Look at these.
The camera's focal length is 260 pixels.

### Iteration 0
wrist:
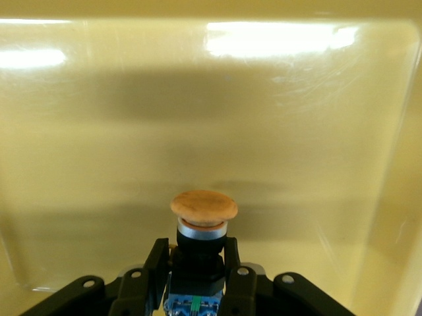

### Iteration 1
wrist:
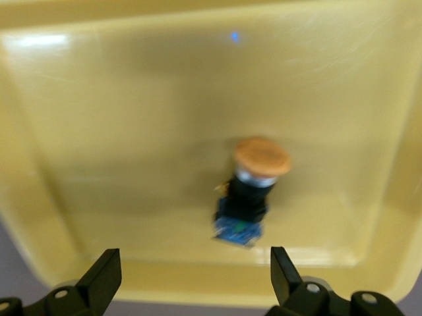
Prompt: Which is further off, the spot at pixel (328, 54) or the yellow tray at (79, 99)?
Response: yellow tray at (79, 99)

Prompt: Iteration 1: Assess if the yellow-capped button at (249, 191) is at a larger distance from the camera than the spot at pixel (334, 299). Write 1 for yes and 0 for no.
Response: 1

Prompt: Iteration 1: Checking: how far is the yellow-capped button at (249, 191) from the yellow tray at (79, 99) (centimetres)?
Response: 13.7

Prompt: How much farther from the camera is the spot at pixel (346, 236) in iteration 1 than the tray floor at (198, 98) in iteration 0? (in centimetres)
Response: 5.9

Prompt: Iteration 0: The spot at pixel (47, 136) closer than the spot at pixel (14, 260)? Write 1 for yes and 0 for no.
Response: 1

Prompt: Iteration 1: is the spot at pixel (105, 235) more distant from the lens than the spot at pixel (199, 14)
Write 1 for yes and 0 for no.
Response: 1

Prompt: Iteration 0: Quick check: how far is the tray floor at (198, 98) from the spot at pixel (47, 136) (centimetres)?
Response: 10.8

